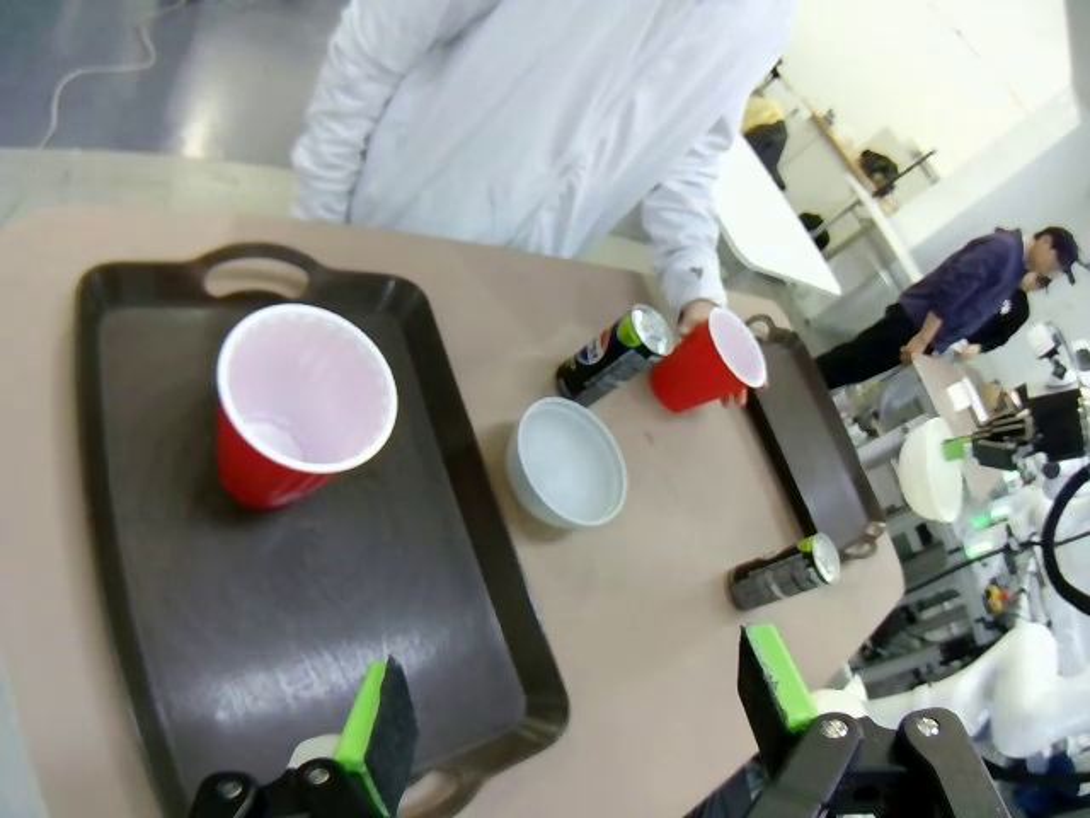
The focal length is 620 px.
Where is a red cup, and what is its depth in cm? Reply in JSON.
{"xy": [717, 362], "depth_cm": 64.1}
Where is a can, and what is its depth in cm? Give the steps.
Location: (637, 341)
Opposite edges: (596, 335), (629, 378)
Span in pixels = √((629 - 596)² + (378 - 335)²) = 54 px
Actual span ≈ 5.0 cm
Distance from the camera = focal length · actual span / span in pixels = 620 · 5.0 / 54 = 57.4 cm
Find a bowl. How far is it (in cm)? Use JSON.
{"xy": [566, 460], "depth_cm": 54.8}
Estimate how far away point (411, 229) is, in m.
0.636
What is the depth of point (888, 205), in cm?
359.6
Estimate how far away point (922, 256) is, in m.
3.127
